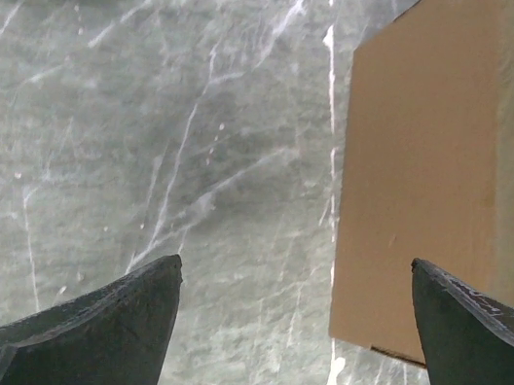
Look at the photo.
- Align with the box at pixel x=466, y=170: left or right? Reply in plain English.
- Hmm, right.
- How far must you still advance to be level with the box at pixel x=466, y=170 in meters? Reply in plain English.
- About 0.096 metres, forward only.
